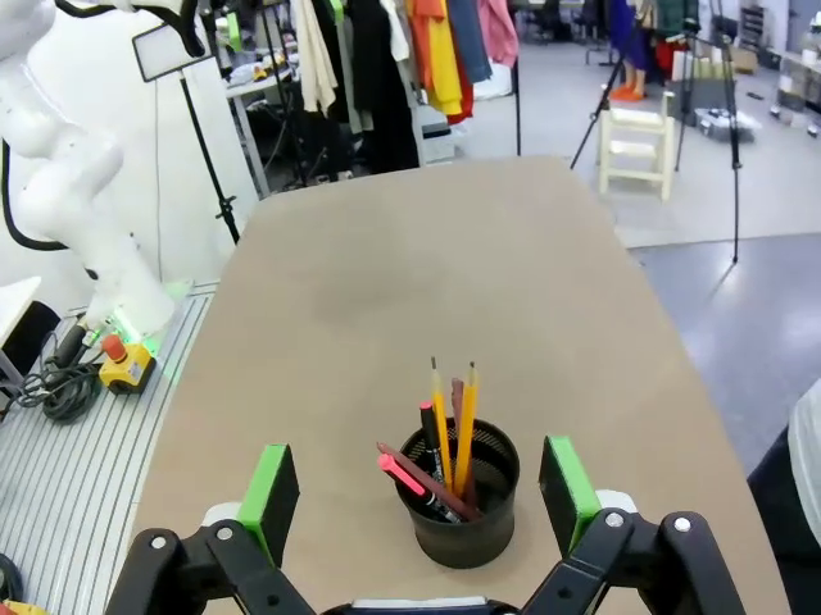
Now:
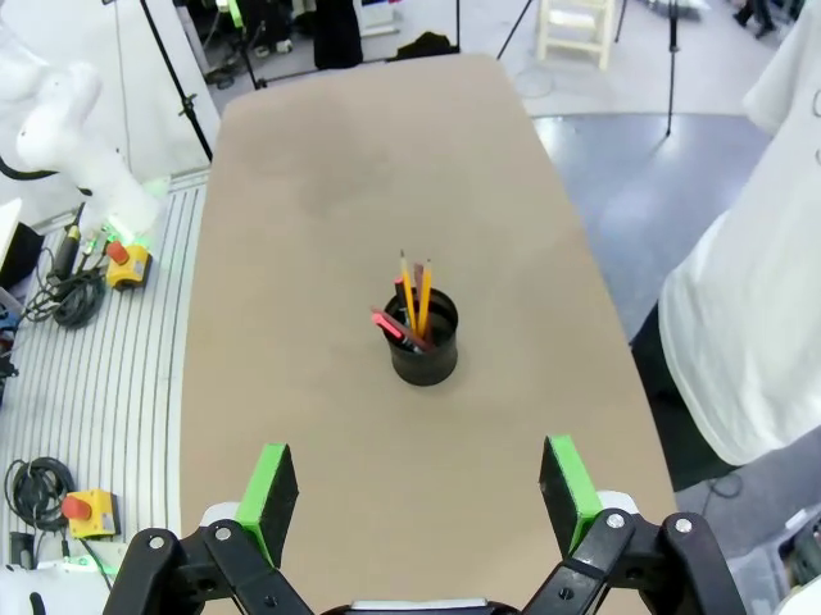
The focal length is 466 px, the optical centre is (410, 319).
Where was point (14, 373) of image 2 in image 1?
out of view
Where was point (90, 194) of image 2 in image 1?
[96, 277]
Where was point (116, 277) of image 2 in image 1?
[110, 376]
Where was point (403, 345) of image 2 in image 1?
[429, 508]
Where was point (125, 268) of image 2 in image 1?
[120, 367]
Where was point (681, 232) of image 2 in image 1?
[757, 366]
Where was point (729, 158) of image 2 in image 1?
[798, 280]
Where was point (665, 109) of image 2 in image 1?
[731, 235]
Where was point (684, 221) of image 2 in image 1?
[758, 353]
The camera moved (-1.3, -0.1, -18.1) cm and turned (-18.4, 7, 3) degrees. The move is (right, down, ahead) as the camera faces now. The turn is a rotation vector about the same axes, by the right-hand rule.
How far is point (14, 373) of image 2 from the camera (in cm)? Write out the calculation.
Same point in image 1: out of view, so can't triangulate
Depth by eye ≈ 78.0 cm
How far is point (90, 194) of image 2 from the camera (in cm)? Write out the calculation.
Same point in image 1: (96, 277)
Lens distortion: too large to triangulate
Depth by eye ≈ 77.3 cm
